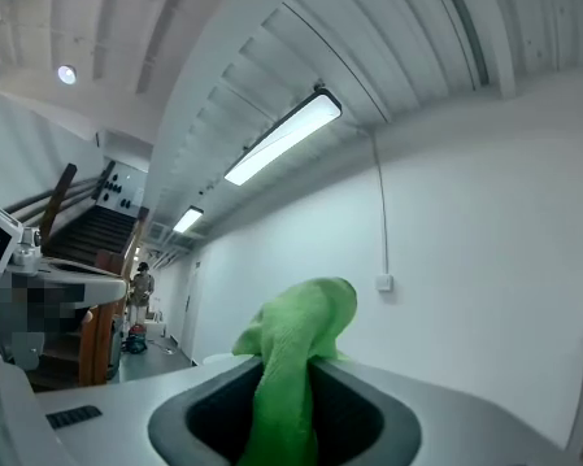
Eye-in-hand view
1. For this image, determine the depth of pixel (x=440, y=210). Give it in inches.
35.1
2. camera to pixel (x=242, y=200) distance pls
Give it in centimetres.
271.4
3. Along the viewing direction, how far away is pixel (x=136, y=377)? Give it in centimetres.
159.2
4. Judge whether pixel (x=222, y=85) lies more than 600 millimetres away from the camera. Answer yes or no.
Yes.
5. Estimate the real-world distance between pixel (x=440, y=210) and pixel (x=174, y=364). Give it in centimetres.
370.2
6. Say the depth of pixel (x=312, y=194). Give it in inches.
67.6
